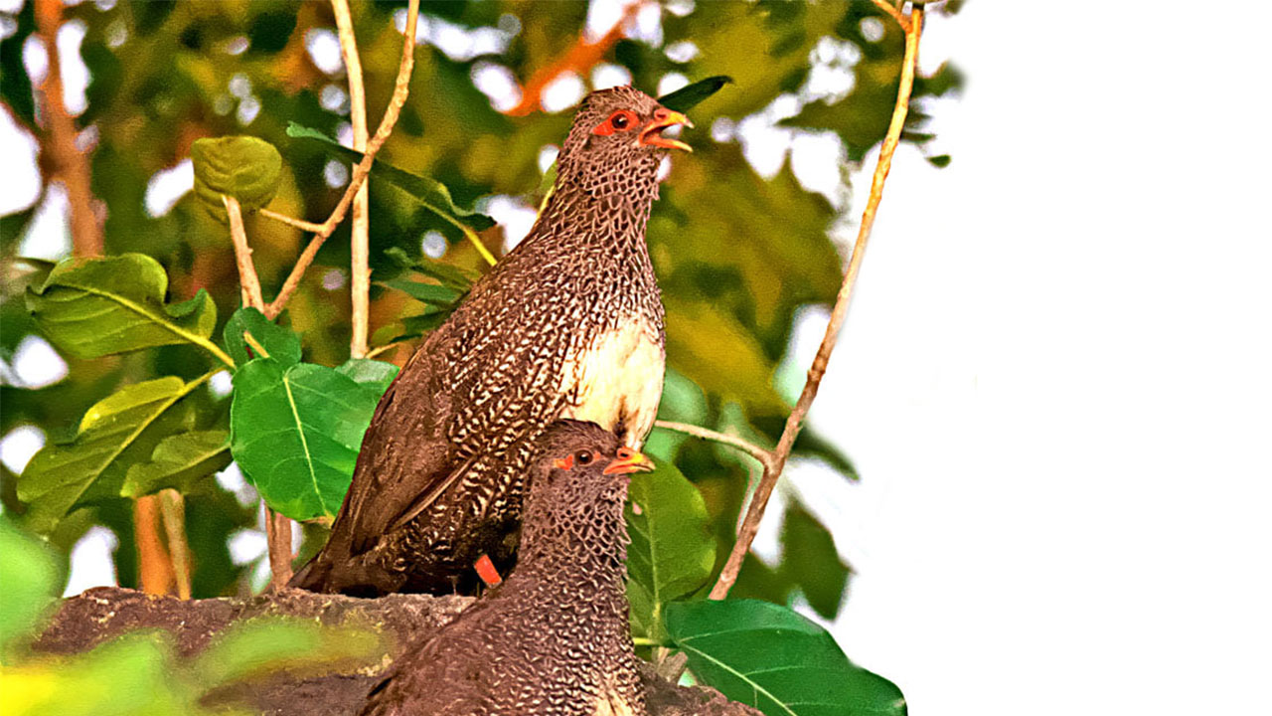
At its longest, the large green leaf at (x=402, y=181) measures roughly 10cm.
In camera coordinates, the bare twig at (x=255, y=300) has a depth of 92cm.
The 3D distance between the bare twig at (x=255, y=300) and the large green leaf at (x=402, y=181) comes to 10cm.
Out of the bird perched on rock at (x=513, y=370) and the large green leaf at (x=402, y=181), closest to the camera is the bird perched on rock.
